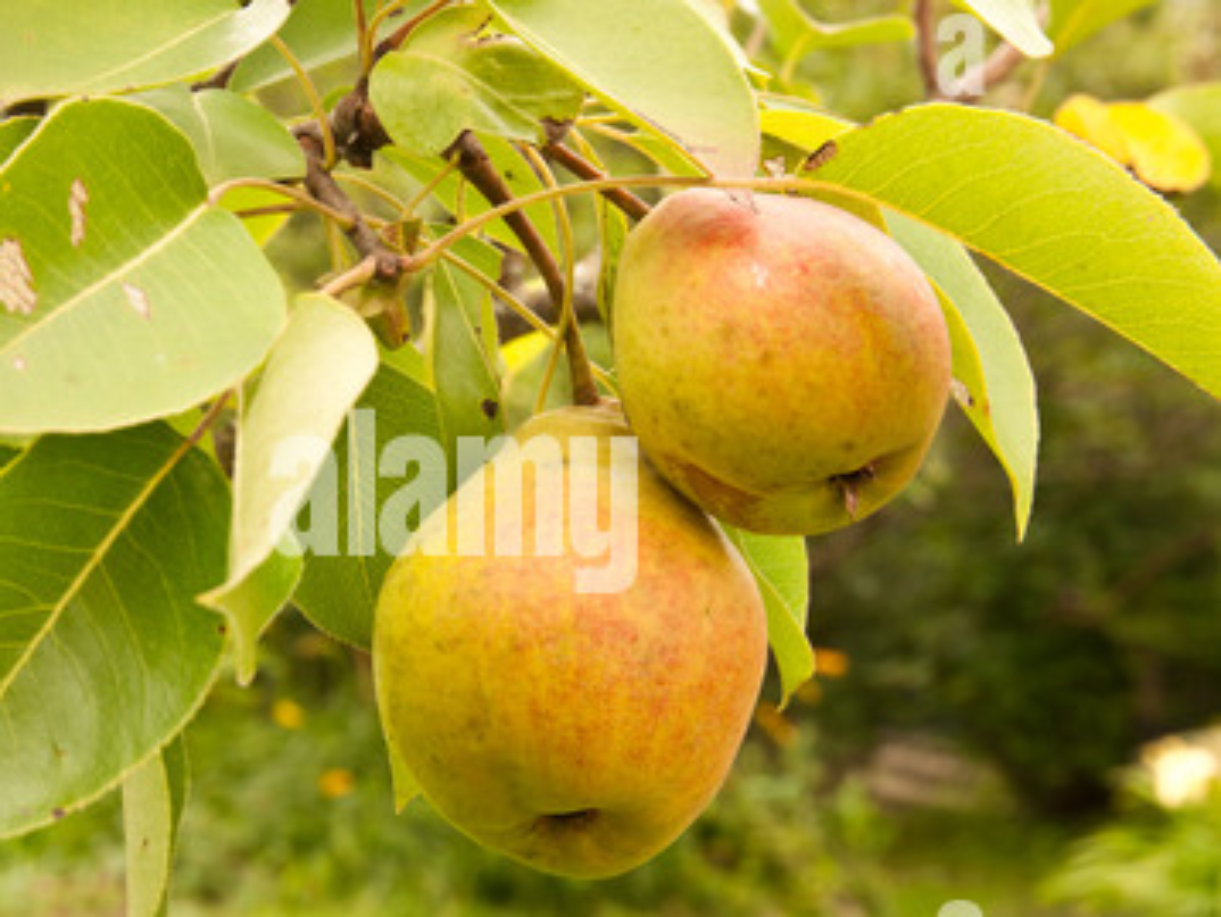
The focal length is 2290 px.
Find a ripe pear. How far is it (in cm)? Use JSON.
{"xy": [567, 652], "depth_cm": 39.2}
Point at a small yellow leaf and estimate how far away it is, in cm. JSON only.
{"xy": [1140, 141], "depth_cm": 69.5}
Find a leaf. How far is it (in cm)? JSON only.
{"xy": [46, 639], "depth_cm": 37.9}
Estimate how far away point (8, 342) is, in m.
0.345
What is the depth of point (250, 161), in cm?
41.1
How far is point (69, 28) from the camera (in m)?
0.391
